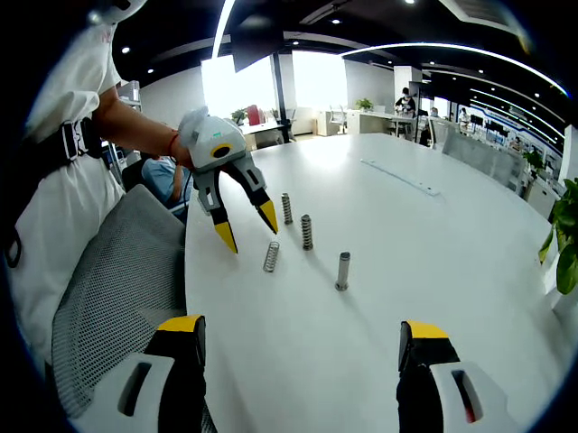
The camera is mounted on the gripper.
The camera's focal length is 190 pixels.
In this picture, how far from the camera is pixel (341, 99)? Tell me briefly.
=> Along the camera's viewing axis, pixel (341, 99) is 4.18 m out.
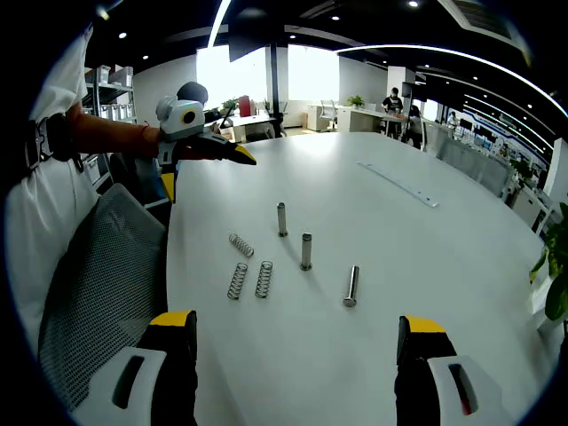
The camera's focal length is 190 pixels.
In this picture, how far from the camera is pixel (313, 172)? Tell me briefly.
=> Along the camera's viewing axis, pixel (313, 172) is 0.50 m out.
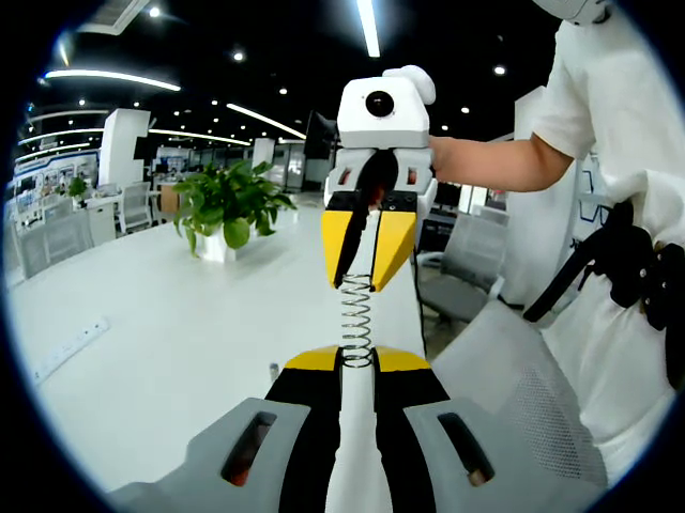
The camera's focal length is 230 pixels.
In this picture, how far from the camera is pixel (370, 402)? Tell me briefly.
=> Along the camera's viewing axis, pixel (370, 402) is 0.26 m out.
